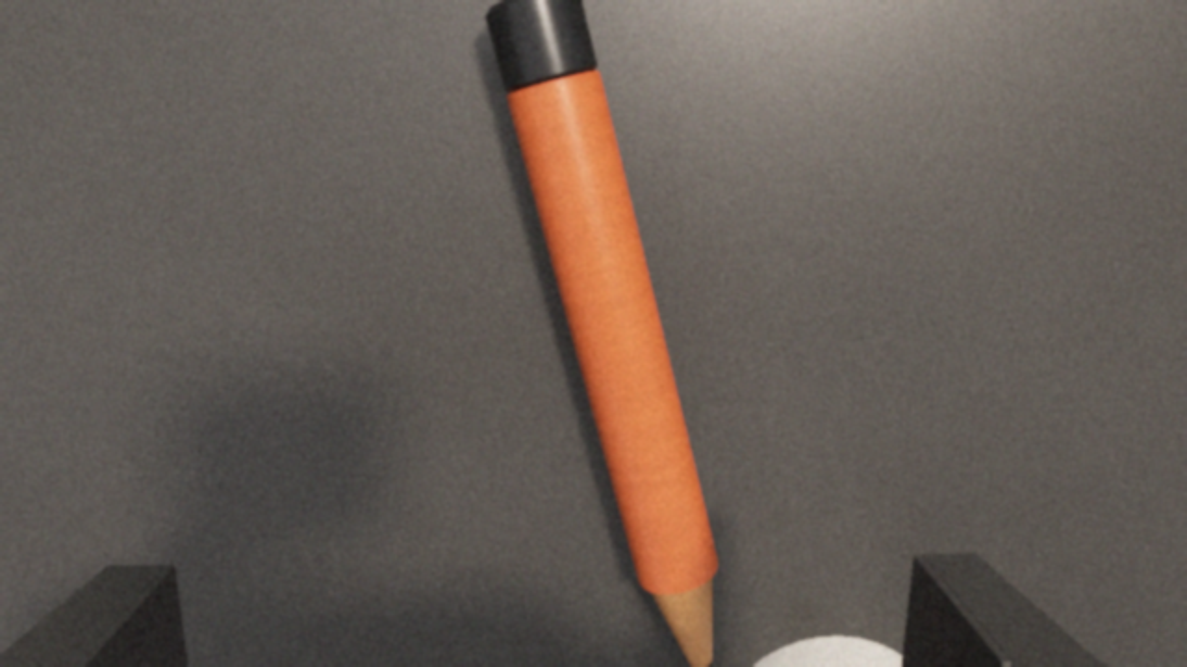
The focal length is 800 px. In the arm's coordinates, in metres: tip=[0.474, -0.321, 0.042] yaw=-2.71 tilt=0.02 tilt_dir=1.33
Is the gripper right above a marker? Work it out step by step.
Marker: pixel (609, 302)
Going straight down, the gripper lands at: (559, 445)
Offset right in the image: about 0.010 m
Offset up in the image: about 0.033 m
Image right, in the arm's axes = (cos(yaw), sin(yaw)) = (cos(-2.71), sin(-2.71)) = (-0.908, -0.418)
Image up, in the arm's axes = (-sin(yaw), cos(yaw)) = (0.418, -0.908)
Move = offset right * image right + offset up * image up = 0.010 * (-0.908, -0.418) + 0.033 * (0.418, -0.908) = (0.005, -0.034) m
Target = tip + move = (0.474, -0.321) + (0.005, -0.034) = (0.479, -0.355) m
Distance to move = sqrt(0.005^2 + (-0.034)^2) = 0.034 m
Lined up (within 0.02 m)? 0.034 >= 0.02, so no
